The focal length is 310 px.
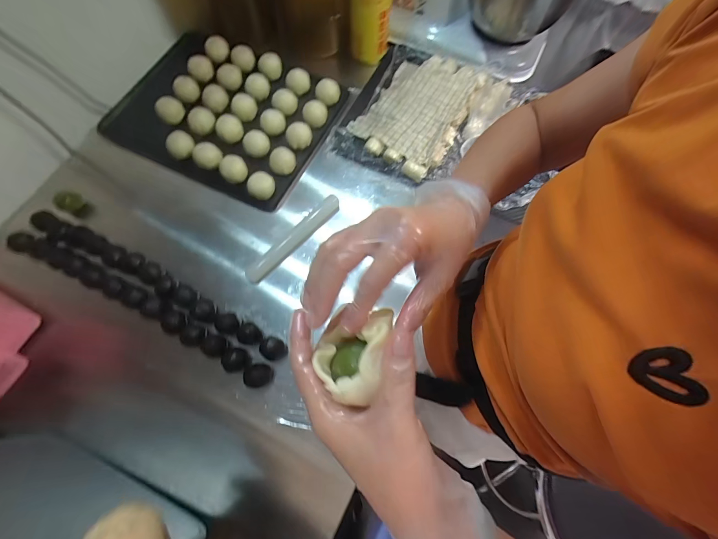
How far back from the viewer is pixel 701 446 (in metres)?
0.133

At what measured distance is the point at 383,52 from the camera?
2.498ft

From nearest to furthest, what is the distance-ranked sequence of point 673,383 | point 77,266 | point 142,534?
point 673,383
point 142,534
point 77,266

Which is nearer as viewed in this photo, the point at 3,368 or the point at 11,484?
the point at 11,484

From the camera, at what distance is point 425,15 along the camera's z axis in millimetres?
724

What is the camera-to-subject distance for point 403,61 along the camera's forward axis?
2.488 ft

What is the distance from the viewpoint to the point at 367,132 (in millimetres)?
674

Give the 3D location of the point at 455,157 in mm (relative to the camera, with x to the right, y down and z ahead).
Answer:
(196, -226, 633)

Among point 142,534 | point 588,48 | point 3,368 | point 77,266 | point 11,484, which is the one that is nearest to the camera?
point 142,534

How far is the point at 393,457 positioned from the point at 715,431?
0.140m

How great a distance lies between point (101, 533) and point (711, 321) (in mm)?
438

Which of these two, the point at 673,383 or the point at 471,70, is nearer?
the point at 673,383

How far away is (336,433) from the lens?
0.601ft

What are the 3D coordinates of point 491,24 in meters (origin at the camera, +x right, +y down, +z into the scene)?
(0.296, -0.547, 0.697)

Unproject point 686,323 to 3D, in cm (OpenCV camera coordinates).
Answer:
(15.6, 2.6, 14.9)

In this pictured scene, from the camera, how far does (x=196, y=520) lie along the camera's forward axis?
433 mm

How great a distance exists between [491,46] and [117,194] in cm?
103.8

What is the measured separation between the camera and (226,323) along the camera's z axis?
518 millimetres

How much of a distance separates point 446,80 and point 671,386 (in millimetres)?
722

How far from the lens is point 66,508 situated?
0.363 m

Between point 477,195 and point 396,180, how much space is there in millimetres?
409

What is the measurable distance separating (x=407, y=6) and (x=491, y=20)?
199mm

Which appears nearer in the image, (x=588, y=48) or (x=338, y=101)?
(x=338, y=101)
